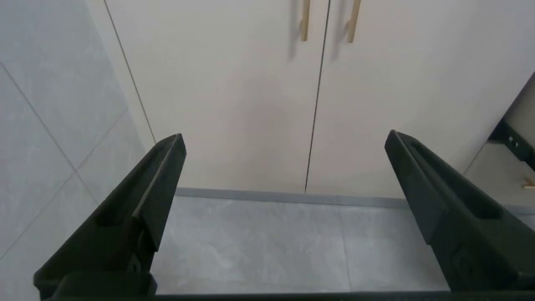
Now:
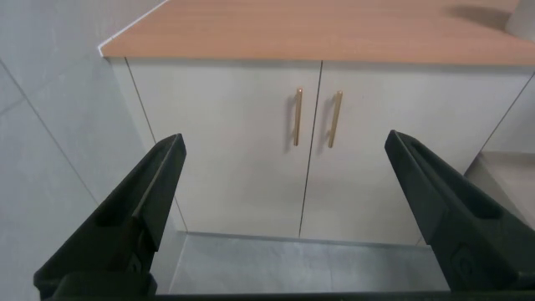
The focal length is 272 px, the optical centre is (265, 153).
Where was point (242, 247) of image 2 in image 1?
[238, 210]
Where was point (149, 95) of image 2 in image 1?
out of view
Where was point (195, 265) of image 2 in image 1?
[181, 229]
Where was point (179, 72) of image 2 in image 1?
out of view
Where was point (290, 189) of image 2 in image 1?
[295, 119]
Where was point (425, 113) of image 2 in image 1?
out of view
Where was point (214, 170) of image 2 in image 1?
[200, 93]
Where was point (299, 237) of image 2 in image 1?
[305, 192]
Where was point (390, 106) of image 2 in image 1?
out of view
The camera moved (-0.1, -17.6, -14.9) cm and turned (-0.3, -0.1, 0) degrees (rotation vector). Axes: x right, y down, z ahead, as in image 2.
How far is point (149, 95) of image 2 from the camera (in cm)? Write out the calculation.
Match in image 1: out of view, so can't triangulate
Depth ≈ 57.9 cm
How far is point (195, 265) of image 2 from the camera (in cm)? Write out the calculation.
Match in image 1: (181, 229)
Lens distortion: small
Corrected for the turn = (181, 229) rotated by (0.3, 0.1, 0) degrees = (182, 227)
Shift in y = 227 − 265 = -38 px
Pixels from centre = 227 − 153 = 74 px
Depth = (focal length × move down − pixels from centre × move ahead) ÷ shift = (272 × (-17.6) − 74 × (-14.9)) ÷ (-38) = (-4787.2 − (-1102.6)) ÷ (-38) = -3684.6 ÷ (-38) = 97.0 cm
